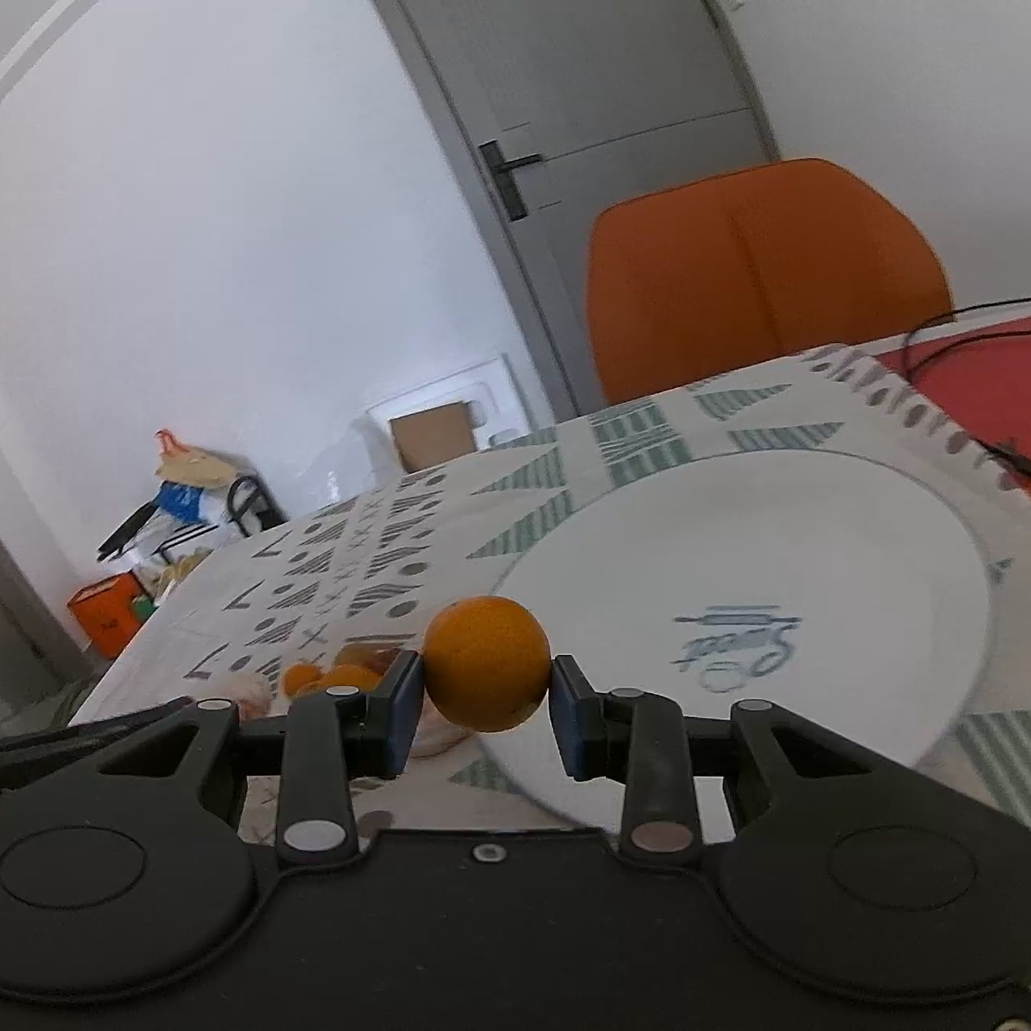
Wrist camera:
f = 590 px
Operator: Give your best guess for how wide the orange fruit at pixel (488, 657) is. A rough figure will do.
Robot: about 3 cm
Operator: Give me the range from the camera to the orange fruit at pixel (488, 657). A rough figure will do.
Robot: about 12 cm
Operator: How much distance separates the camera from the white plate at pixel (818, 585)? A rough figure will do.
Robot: about 22 cm
